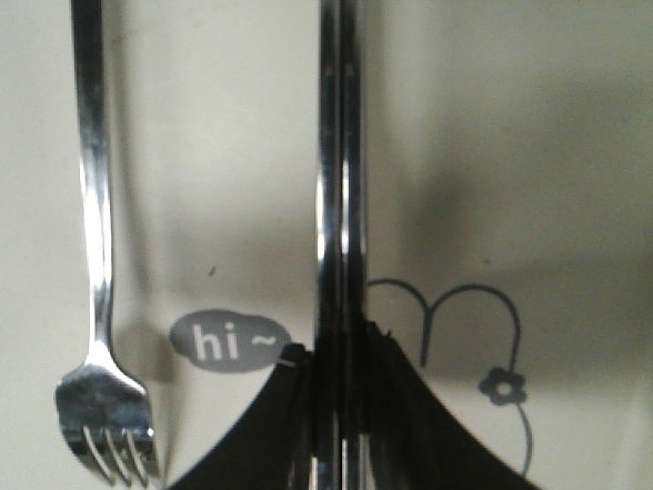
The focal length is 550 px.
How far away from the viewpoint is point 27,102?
0.423 ft

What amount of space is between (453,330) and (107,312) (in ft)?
0.283

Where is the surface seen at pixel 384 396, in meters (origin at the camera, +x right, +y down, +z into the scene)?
(0.010, 0.025, 0.092)

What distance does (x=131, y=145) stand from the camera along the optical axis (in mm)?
130

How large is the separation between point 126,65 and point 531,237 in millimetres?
102

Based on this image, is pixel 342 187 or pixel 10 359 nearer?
pixel 342 187

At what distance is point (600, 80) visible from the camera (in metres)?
0.118

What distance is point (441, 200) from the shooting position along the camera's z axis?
12.9cm

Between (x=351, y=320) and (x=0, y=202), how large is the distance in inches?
3.60

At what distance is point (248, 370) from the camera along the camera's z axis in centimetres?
14.6

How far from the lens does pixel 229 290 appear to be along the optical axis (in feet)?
0.458

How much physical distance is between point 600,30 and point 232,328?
0.360ft

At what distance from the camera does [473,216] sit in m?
0.129

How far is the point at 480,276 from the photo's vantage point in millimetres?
134

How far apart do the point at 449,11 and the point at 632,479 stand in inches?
5.05

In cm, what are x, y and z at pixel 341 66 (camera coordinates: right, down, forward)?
(0.3, -3.9, 11.8)

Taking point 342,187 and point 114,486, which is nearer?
point 342,187

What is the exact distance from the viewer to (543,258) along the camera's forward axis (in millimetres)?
131

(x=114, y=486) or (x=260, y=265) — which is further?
(x=114, y=486)

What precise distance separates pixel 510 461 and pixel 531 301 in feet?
0.151

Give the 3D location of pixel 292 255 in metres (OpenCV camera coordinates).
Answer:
(-0.008, 0.002, 0.136)
